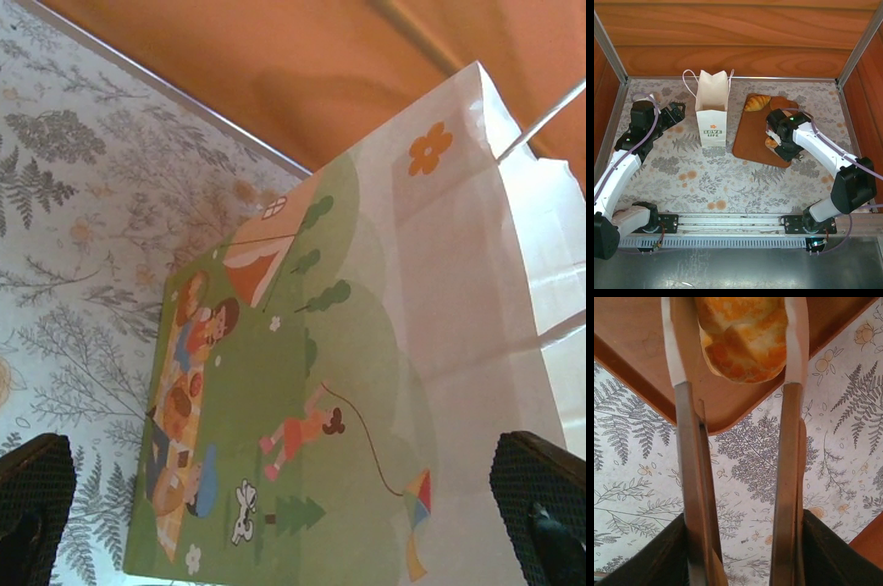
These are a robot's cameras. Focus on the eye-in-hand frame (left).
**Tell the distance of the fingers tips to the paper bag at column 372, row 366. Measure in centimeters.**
About 10.7 cm from the paper bag at column 372, row 366.

